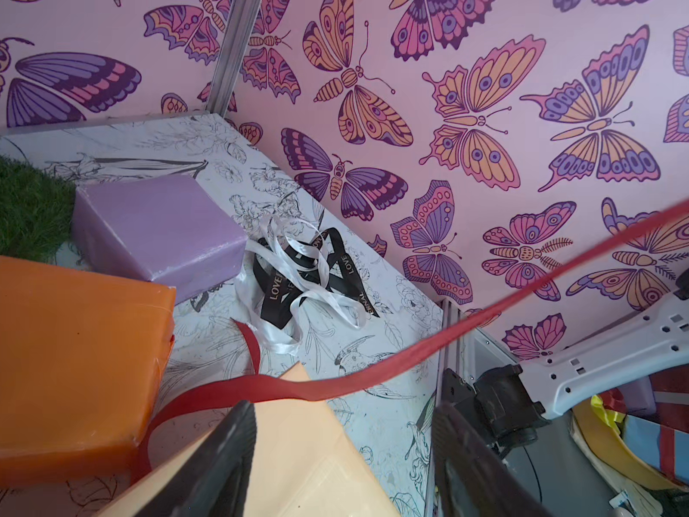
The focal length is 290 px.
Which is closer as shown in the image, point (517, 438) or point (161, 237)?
point (161, 237)

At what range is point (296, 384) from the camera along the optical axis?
23.8 cm

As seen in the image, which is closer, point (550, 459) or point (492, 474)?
point (492, 474)

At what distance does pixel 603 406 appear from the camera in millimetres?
659

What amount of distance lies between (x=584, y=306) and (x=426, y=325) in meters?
0.354

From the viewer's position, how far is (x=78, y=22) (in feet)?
1.298

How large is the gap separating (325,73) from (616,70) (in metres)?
0.507

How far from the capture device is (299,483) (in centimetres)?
19.6

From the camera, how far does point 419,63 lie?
0.541 meters

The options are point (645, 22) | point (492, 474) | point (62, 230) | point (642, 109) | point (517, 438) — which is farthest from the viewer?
point (642, 109)

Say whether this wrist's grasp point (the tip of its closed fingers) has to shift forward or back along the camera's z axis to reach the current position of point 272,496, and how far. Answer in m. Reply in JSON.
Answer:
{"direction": "forward", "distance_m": 0.088}

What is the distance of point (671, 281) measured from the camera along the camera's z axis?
55.7cm

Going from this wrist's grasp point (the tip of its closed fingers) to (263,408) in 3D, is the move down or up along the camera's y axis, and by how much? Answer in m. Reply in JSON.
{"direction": "down", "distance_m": 0.053}

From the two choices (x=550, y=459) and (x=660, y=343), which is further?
(x=550, y=459)

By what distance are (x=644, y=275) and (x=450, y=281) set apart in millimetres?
363

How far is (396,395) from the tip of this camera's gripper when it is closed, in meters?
0.407

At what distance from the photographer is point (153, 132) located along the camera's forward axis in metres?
0.530

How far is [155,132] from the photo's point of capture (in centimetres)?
53.2

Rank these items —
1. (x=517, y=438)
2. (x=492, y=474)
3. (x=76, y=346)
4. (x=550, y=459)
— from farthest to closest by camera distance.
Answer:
(x=550, y=459) > (x=517, y=438) > (x=76, y=346) > (x=492, y=474)

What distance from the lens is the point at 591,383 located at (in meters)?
0.346

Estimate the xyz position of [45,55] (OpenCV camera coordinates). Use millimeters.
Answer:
(-404, -257, 387)

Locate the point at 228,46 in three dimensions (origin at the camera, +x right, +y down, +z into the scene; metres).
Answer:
(-0.258, -0.441, 0.636)

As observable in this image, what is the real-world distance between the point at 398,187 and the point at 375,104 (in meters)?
0.171

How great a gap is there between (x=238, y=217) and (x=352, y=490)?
426 millimetres

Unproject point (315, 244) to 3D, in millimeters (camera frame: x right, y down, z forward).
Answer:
(-58, -27, 569)

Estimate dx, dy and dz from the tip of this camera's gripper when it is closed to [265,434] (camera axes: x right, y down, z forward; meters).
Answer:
(-0.055, 0.065, 0.107)

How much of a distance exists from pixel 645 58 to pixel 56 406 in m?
0.797
